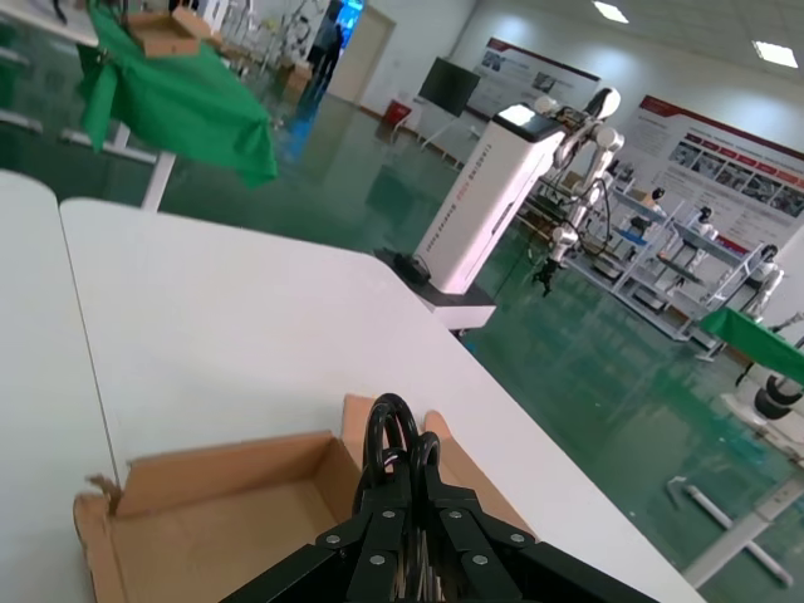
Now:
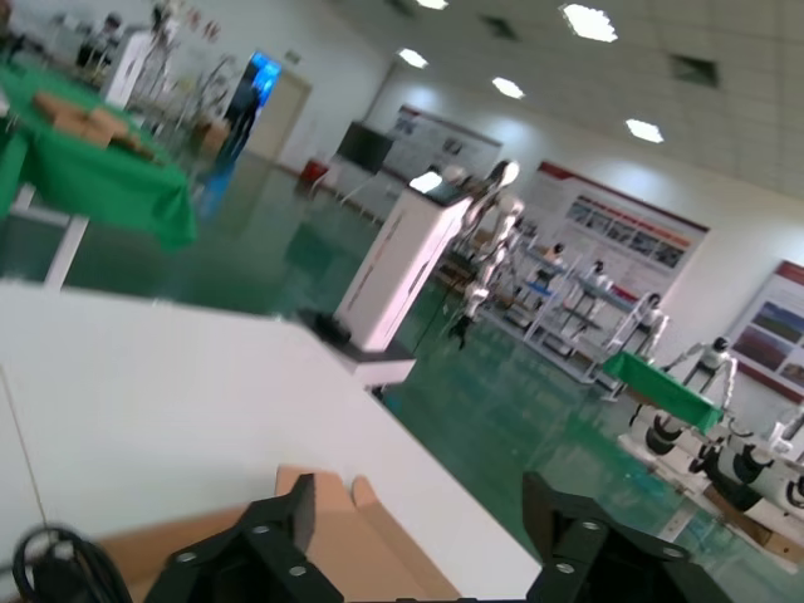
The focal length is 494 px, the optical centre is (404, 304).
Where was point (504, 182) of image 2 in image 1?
[603, 114]
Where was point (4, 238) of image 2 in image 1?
[105, 176]
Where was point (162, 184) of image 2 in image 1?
[243, 115]
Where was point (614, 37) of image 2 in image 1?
out of view
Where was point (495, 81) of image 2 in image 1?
[597, 4]
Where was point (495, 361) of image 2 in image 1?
[579, 312]
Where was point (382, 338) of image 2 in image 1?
[462, 281]
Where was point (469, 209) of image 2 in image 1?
[561, 144]
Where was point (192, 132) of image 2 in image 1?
[277, 74]
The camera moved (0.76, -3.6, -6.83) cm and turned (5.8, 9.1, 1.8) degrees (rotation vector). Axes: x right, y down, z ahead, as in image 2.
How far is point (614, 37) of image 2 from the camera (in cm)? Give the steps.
Same point in image 1: out of view, so can't triangulate
Estimated depth ≈ 333.0 cm
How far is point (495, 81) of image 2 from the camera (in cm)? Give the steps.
Same point in image 1: (597, 4)
Lens distortion: small
Without the rotation = (597, 4) rotated by (-5.8, -9.1, -1.8) degrees = (496, 76)
Disparity in y = 76 - 81 = -5 px, too small to triangulate
Estimated depth ≈ 504.7 cm
